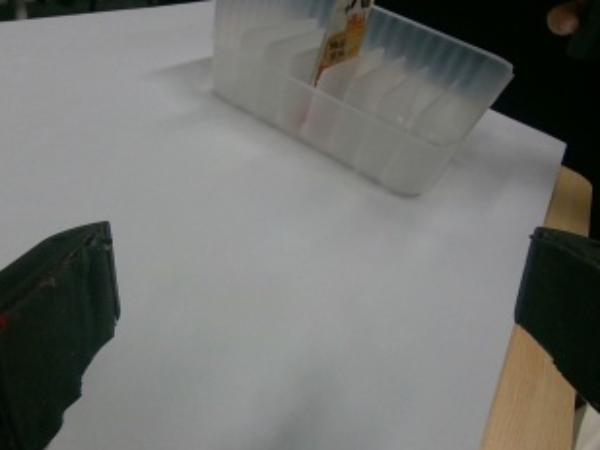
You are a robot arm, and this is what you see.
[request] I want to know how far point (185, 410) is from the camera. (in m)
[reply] 0.170
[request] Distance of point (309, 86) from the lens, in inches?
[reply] 12.6
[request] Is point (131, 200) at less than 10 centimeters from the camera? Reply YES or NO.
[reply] NO
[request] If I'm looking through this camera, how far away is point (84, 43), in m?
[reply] 0.395
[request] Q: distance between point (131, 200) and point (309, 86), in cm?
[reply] 15.8
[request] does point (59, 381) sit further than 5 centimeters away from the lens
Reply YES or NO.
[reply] YES
